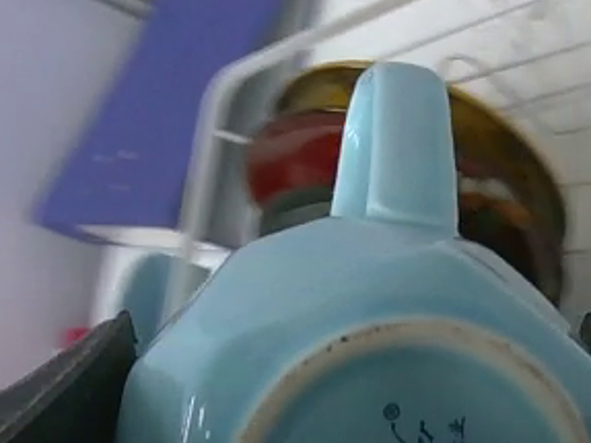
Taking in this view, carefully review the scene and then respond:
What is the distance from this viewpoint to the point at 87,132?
0.82m

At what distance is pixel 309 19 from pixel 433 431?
0.57m

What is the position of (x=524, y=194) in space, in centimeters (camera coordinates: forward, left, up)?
(30.7, -8.9, 1.0)

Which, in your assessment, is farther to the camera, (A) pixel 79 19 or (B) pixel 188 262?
(A) pixel 79 19

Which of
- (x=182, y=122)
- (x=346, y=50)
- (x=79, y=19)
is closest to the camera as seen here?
(x=346, y=50)

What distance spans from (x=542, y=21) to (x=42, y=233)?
0.59 metres

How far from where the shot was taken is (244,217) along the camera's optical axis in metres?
0.61

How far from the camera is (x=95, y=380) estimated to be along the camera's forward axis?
122mm

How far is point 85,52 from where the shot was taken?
0.90m

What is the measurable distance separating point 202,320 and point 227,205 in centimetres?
49.4

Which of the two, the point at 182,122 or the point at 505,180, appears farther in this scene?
the point at 182,122

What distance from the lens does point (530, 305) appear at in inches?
4.04

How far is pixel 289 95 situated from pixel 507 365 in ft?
0.90

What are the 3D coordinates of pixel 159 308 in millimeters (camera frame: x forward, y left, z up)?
(536, 87, -56)

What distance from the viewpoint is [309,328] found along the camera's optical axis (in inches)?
3.79

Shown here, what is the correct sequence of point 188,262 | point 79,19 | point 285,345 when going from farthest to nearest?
point 79,19 → point 188,262 → point 285,345

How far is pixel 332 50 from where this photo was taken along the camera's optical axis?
0.61 m

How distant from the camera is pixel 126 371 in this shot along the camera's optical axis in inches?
5.24

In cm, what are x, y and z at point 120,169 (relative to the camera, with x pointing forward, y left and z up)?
(69.1, 14.5, 4.3)

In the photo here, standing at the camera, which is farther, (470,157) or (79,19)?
(79,19)

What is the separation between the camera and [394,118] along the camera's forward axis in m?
0.14

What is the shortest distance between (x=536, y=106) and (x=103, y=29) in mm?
618

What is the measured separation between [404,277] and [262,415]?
2.4cm
